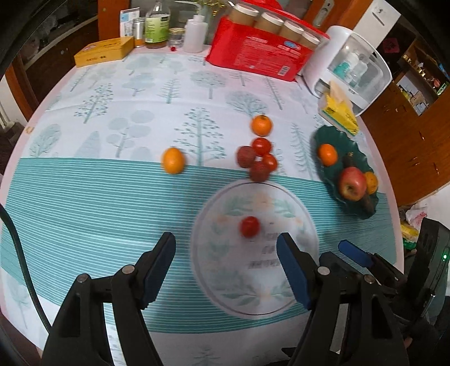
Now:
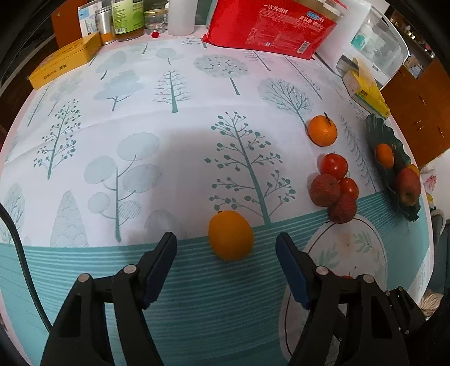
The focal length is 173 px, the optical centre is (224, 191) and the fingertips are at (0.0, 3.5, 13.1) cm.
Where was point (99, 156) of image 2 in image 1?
[119, 117]
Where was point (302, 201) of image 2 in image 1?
[229, 161]
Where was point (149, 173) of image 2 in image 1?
[144, 130]
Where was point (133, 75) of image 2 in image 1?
[150, 77]
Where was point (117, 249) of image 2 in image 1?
[114, 161]
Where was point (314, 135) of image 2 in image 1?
[252, 126]
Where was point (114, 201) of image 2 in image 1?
[121, 139]
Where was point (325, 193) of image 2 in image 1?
[242, 156]
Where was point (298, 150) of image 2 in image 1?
[238, 134]
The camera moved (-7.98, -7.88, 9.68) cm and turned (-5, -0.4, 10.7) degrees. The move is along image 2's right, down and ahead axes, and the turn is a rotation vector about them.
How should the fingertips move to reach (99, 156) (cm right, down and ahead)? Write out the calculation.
Match in image 1: (119, 117)
Lens distortion: too large to triangulate
Depth by eye ≈ 13.7 cm
Right of the camera ≈ -12.4 cm
Down from the camera ≈ -3.5 cm
Offset = (right, down, depth) − fingertips = (-12.4, -3.5, 13.7) − (0.0, 3.5, 13.1) = (-12.4, -7.0, 0.6) cm
Between the fingers? no
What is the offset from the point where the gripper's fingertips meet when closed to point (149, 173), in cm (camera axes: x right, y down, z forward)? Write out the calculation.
Match in image 1: (144, 130)
Lens distortion: too large to triangulate
Depth by eye ≈ 14.2 cm
Right of the camera ≈ -6.5 cm
Down from the camera ≈ -1.5 cm
Offset = (right, down, depth) − fingertips = (-6.5, -1.5, 14.2) − (0.0, 3.5, 13.1) = (-6.5, -5.0, 1.1) cm
Between the fingers? no
